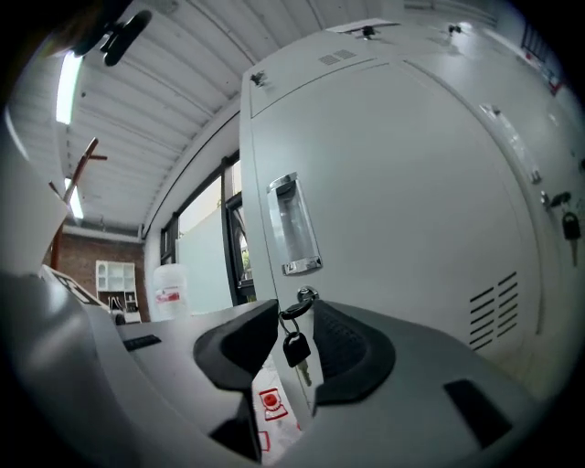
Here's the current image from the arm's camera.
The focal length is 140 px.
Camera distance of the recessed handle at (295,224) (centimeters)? 14cm
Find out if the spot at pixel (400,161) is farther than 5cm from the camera yes
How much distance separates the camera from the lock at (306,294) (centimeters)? 12cm
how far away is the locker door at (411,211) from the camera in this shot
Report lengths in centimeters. 9cm
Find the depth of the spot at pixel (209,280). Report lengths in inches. 54in
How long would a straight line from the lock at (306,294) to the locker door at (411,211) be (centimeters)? 11cm
